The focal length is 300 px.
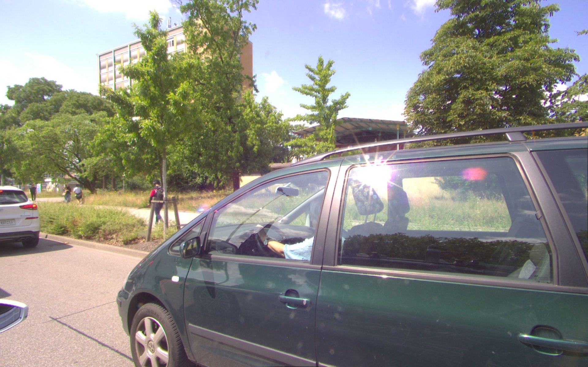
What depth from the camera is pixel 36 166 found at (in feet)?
83.2

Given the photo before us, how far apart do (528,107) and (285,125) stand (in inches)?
450

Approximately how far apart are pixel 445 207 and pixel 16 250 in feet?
32.8

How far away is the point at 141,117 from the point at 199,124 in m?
1.43

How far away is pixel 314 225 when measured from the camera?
3412 mm

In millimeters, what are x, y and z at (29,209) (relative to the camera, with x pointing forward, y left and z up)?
(7721, 6798, -489)

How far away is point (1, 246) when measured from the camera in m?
8.28

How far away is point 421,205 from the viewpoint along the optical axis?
147cm

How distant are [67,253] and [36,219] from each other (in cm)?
158

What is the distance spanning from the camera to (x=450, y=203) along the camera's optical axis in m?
1.34

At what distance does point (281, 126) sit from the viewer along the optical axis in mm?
17742

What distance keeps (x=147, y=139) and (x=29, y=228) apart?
3.82 metres

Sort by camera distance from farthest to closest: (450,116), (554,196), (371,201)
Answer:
1. (450,116)
2. (371,201)
3. (554,196)

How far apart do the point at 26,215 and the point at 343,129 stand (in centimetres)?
4489

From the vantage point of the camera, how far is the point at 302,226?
10.8 feet

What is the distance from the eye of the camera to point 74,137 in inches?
1091

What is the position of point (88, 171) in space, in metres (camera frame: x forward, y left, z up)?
(25.86, 17.73, 1.48)

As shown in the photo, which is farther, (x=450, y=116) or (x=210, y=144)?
(x=210, y=144)

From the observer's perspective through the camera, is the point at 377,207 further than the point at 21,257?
No

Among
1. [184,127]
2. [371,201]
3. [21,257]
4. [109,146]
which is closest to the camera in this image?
[371,201]

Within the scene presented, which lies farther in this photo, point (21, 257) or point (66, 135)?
point (66, 135)

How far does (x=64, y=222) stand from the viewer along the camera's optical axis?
898 centimetres

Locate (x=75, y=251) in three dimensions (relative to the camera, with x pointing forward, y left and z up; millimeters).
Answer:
(7634, 5550, -1524)
